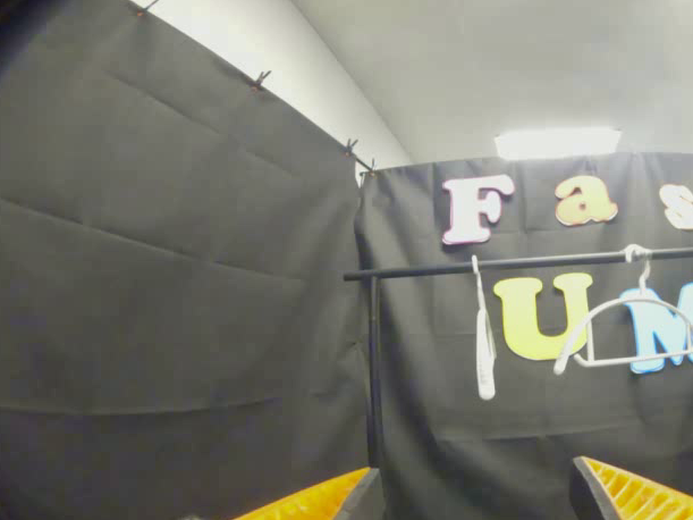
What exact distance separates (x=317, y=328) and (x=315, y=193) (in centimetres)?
56.5

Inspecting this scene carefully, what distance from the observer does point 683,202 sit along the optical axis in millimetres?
801

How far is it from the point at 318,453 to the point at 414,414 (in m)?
0.33

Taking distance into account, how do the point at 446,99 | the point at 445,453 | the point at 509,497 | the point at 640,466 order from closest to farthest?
the point at 640,466 → the point at 509,497 → the point at 445,453 → the point at 446,99

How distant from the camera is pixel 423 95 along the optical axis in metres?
2.38

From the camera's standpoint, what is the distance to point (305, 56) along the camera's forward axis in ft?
5.65

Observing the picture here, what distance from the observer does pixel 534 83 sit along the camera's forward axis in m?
1.94

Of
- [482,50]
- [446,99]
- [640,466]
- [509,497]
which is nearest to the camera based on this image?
[640,466]

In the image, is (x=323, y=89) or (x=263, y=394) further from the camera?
(x=323, y=89)

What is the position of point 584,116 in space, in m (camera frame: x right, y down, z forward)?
(1.621, -1.260, 2.038)

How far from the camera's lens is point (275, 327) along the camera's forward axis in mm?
987

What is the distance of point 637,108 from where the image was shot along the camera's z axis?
1.72 m

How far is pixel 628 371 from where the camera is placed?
69.7cm

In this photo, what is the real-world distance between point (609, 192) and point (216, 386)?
1.37 meters

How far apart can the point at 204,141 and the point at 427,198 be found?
2.864 feet

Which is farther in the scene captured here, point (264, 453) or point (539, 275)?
point (539, 275)

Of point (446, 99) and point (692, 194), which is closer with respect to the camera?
point (692, 194)

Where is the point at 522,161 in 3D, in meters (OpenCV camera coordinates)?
(0.653, -0.450, 1.241)

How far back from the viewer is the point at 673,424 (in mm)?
543

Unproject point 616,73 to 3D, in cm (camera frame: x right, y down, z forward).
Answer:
(154.0, -142.7, 153.1)

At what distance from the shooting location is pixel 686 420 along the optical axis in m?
0.52

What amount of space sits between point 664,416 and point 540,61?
226.3cm

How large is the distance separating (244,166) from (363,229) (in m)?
0.57
